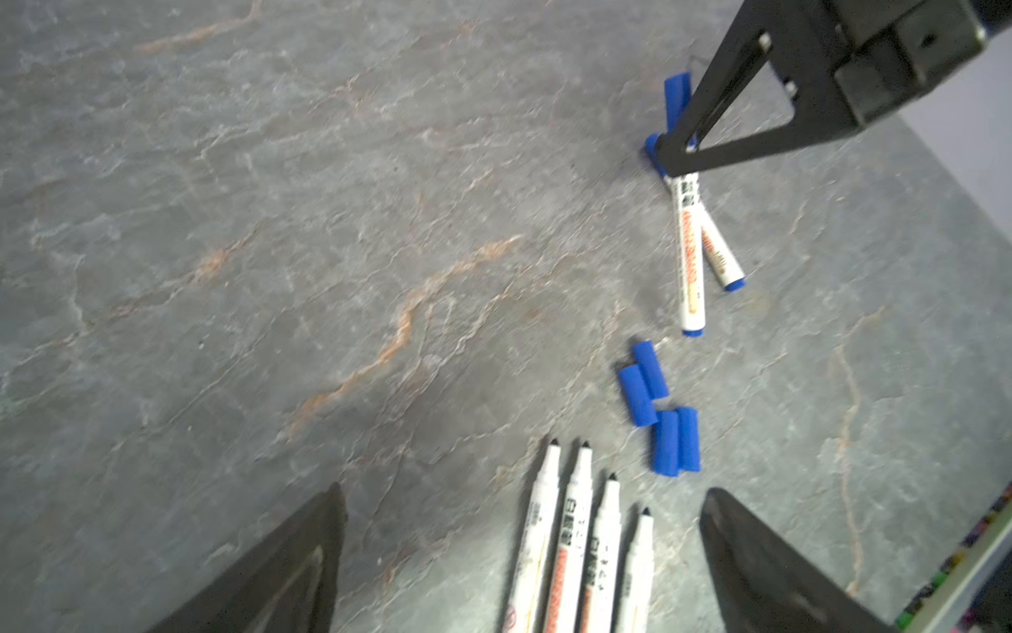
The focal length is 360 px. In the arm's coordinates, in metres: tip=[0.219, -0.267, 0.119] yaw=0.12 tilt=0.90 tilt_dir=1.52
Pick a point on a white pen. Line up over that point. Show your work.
White pen: pixel (532, 557)
Spot straight below the gripper: (467, 499)
Offset right in the image ≈ 0.032 m
Offset up in the image ≈ -0.024 m
Image right, in the arm's axes = (cos(yaw), sin(yaw)) = (cos(0.12), sin(0.12)) = (0.993, 0.120)
Image up, in the arm's axes = (-sin(yaw), cos(yaw)) = (-0.120, 0.993)
Move = offset right · image right + offset up · image up = 0.032 · (0.993, 0.120) + (-0.024) · (-0.120, 0.993) = (0.035, -0.020) m
New position = tip + move = (0.219, -0.267) + (0.035, -0.020) = (0.254, -0.287) m
Length of the move = √(0.035² + (-0.020)²) = 0.040 m
Lined up already (within 0.02 m)? 0.040 ≥ 0.02, so no
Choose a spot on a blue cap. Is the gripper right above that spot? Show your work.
Blue cap: pixel (665, 436)
Spot straight below the gripper: (467, 499)
Offset right in the image ≈ 0.114 m
Offset up in the image ≈ 0.030 m
Image right, in the arm's axes = (cos(yaw), sin(yaw)) = (cos(0.12), sin(0.12)) = (0.993, 0.120)
Image up, in the arm's axes = (-sin(yaw), cos(yaw)) = (-0.120, 0.993)
Move = offset right · image right + offset up · image up = 0.114 · (0.993, 0.120) + 0.030 · (-0.120, 0.993) = (0.110, 0.043) m
New position = tip + move = (0.219, -0.267) + (0.110, 0.043) = (0.329, -0.224) m
Length of the move = √(0.110² + 0.043²) = 0.118 m
Lined up (within 0.02 m)? 0.118 ≥ 0.02, so no
